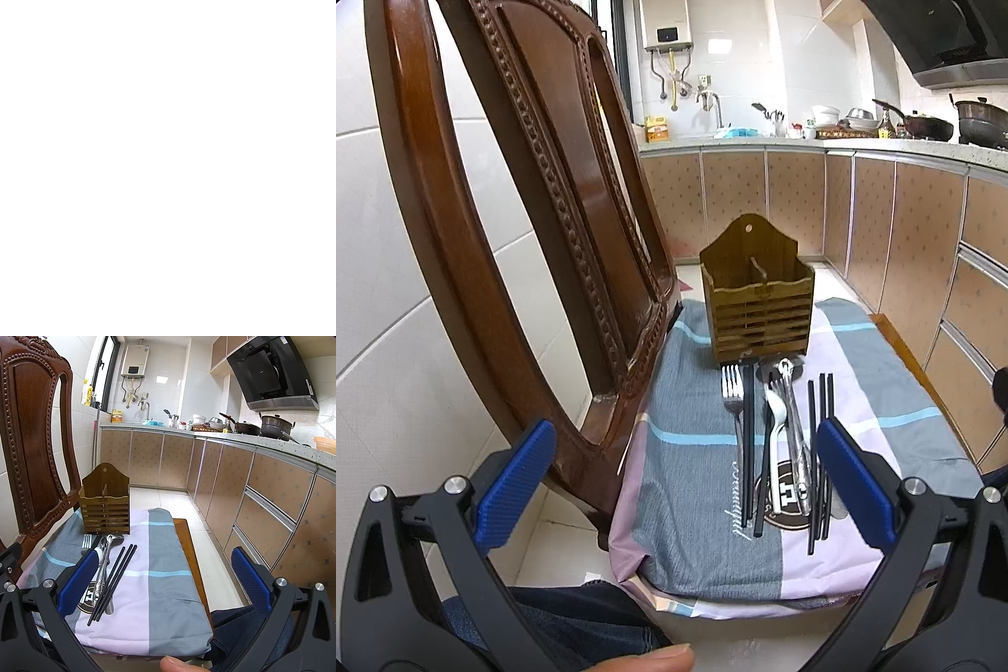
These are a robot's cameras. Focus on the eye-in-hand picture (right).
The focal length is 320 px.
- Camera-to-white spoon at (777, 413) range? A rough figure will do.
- about 0.34 m
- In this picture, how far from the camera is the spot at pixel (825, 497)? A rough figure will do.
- about 0.25 m
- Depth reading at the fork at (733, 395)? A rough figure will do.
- about 0.40 m
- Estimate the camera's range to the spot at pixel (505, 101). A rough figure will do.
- about 0.17 m
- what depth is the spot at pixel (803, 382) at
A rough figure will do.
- about 0.40 m
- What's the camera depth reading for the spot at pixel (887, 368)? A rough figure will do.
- about 0.38 m
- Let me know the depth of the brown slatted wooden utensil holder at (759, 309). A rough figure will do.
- about 0.40 m
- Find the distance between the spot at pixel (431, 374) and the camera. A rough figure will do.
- about 0.41 m
